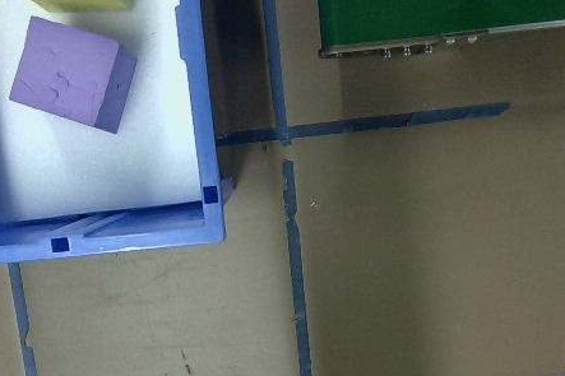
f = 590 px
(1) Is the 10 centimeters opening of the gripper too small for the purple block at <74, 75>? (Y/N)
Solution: N.
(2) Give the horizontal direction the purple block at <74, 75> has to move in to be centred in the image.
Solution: right
